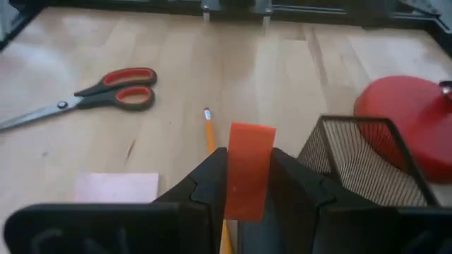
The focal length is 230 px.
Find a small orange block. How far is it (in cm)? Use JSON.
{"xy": [251, 137], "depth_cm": 10.2}
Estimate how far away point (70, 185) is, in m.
0.22
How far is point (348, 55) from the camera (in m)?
0.37
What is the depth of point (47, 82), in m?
0.30
